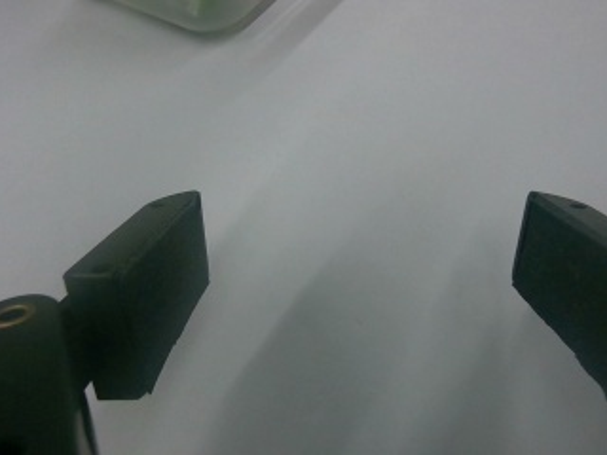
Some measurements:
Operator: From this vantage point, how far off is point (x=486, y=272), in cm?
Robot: about 11.5 cm
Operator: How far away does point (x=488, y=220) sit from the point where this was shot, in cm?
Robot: about 12.2 cm
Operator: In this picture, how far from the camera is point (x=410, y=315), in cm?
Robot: about 11.3 cm
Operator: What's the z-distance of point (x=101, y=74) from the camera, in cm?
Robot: about 20.2 cm
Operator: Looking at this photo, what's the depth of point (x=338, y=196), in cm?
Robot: about 13.8 cm
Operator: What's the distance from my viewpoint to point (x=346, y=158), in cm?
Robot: about 14.6 cm
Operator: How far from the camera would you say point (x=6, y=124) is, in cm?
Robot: about 19.6 cm
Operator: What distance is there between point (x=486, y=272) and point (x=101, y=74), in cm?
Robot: about 19.2 cm
